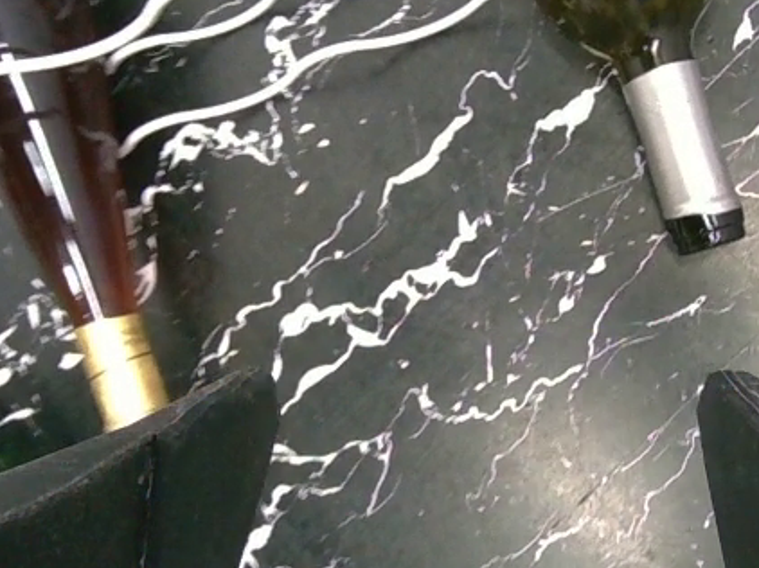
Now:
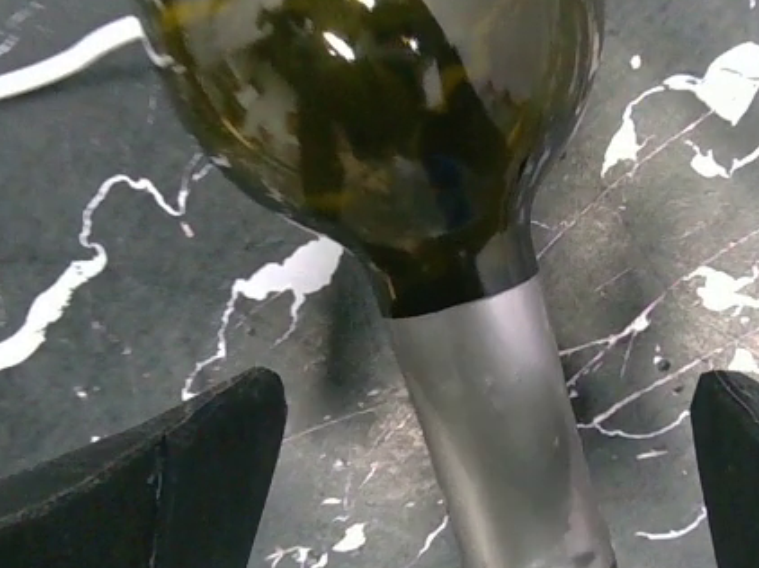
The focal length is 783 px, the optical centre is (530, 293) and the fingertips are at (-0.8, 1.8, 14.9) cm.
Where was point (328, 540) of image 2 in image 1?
[584, 266]
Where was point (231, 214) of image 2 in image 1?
[537, 85]
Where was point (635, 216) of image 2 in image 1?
[753, 69]
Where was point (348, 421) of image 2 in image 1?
[596, 195]
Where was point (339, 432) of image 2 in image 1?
[591, 202]
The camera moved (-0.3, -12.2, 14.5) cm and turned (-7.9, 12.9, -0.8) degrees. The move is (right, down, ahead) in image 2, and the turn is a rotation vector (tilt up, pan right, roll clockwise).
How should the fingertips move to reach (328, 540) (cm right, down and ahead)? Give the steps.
In image 1: (584, 266)
Lens distortion: small
Without the rotation = (584, 266) rotated by (7.9, -12.9, 0.8) degrees = (407, 155)
Shift in y = 155 - 540 = -385 px
Pixels from centre = 155 - 293 = -138 px
Depth = (focal length · move down - pixels from centre · move ahead) / shift = (783 · (-12.2) - (-138) · 14.5) / (-385) = (-9552.6 - (-2001)) / (-385) = -7551.6 / (-385) = 19.6 cm
Right of the camera = (x - centre x) · depth / focal length = (328 - 530) · 19.6 / 783 = -5.1 cm
Down from the camera = (y - centre y) · depth / focal length = (540 - 293) · 19.6 / 783 = 6.2 cm
Offset = (right, down, depth) - fingertips = (-5.1, 6.2, 19.6) - (-0.8, 1.8, 14.9) = (-4.3, 4.4, 4.7) cm
If I closed now, would that point be between the fingertips? no
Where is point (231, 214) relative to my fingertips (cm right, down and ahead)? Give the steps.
In image 1: (537, 85)
Lens distortion: small
Without the rotation = (537, 85) rotated by (7.9, -12.9, 0.8) degrees = (358, -44)
Shift in y = -44 - 214 = -258 px
Pixels from centre = -44 - 293 = -337 px
Depth = (focal length · move down - pixels from centre · move ahead) / shift = (783 · (-12.2) - (-337) · 14.5) / (-258) = (-9552.6 - (-4886.5)) / (-258) = -4666.1 / (-258) = 18.1 cm
Right of the camera = (x - centre x) · depth / focal length = (231 - 530) · 18.1 / 783 = -6.9 cm
Down from the camera = (y - centre y) · depth / focal length = (214 - 293) · 18.1 / 783 = -1.8 cm
Offset = (right, down, depth) - fingertips = (-6.9, -1.8, 18.1) - (-0.8, 1.8, 14.9) = (-6.1, -3.6, 3.2) cm
If I closed now, would that point be between the fingertips? no
